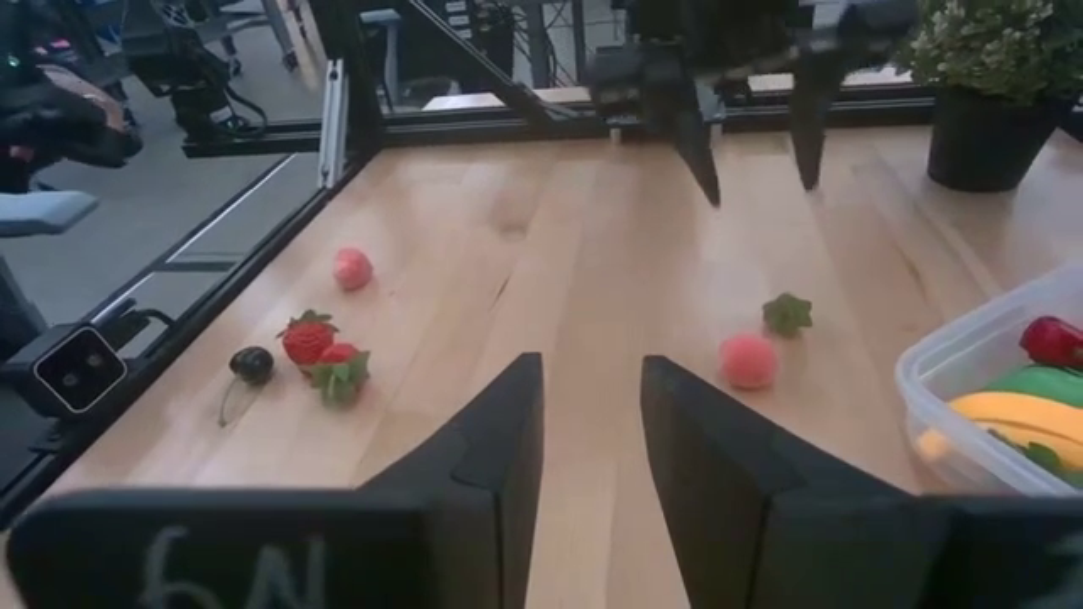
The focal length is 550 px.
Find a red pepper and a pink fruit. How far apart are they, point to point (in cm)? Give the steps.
Red pepper: at (1051, 340), depth ≈ 26.1 cm
Pink fruit: at (747, 352), depth ≈ 30.5 cm
Gap across the image ≈ 13.2 cm
Depth gap = 30.5 - 26.1 = 4.4 cm
Straight-line distance = √(gap across the image² + depth gap²) = √(13.2² + 4.4²) = 13.9 cm
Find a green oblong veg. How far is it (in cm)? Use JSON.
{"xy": [1055, 383], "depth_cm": 25.3}
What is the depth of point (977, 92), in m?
0.392
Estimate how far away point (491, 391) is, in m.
0.086
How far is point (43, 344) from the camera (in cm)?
33.8
